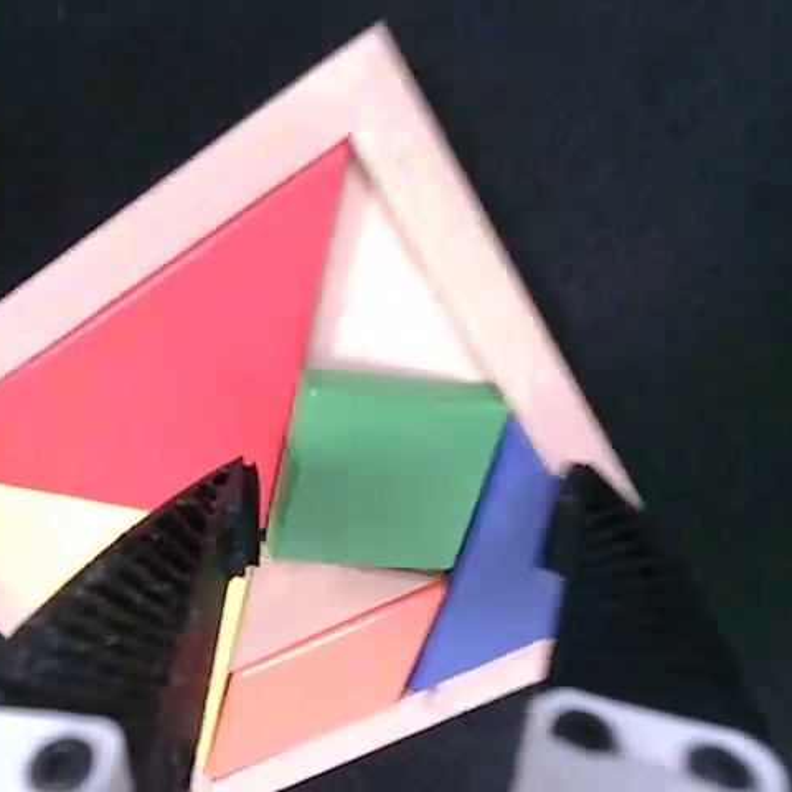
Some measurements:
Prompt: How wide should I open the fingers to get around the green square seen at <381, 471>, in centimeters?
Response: ~3.8 cm

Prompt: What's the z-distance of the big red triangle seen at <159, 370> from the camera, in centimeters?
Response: ~13.3 cm

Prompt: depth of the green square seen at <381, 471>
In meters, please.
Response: ~0.137 m

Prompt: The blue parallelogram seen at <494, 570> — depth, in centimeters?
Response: ~15.1 cm

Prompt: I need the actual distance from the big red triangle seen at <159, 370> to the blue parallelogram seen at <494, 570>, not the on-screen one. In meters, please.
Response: ~0.077 m

